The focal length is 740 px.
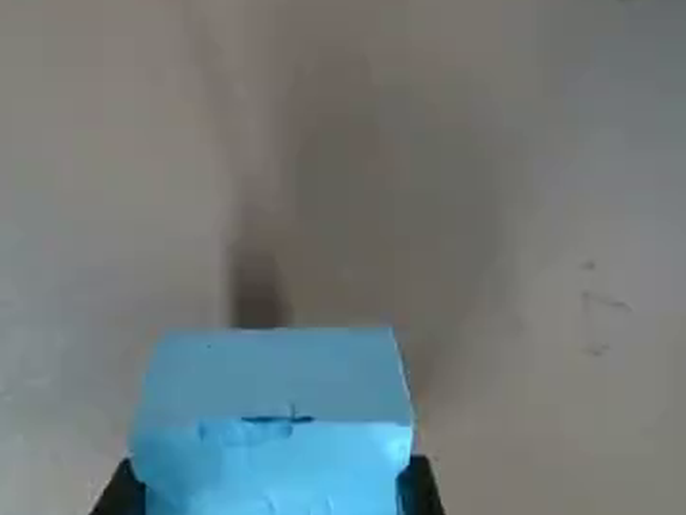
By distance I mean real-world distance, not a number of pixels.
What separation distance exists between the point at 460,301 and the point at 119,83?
0.403ft

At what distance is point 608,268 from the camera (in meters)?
0.24

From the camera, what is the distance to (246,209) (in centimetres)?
22.3

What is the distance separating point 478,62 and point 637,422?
131 mm

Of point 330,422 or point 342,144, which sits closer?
point 330,422

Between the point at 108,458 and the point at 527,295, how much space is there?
0.14 m

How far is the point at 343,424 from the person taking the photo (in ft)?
0.43

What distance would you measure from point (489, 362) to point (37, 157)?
0.502 ft

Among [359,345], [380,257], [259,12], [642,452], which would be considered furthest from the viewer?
[642,452]

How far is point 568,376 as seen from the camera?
24.6cm

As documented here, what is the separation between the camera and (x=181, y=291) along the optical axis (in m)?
0.23

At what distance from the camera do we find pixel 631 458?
255 mm

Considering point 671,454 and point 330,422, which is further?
point 671,454

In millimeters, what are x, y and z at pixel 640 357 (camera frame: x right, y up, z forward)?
(97, -32, 247)

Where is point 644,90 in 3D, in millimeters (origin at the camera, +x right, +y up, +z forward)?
(92, 51, 226)

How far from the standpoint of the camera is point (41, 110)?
0.689ft

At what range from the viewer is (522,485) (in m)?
0.25

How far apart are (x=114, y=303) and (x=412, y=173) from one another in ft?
0.33

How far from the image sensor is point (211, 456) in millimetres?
131

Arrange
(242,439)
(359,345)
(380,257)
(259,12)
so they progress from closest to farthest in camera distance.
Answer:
(242,439) < (359,345) < (259,12) < (380,257)

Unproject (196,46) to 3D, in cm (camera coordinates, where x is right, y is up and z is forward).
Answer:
(-4.2, 6.1, 21.0)

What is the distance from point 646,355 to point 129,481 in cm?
17.7

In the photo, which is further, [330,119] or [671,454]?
[671,454]
